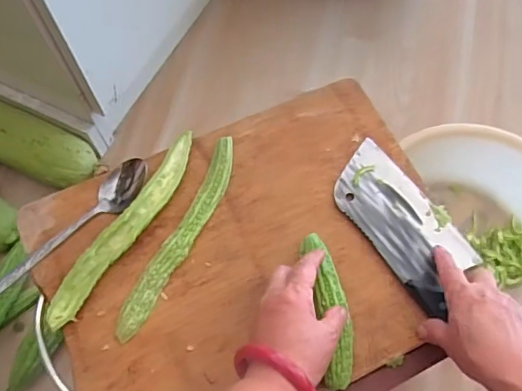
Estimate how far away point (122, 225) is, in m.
0.520
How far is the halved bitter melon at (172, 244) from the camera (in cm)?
52.7
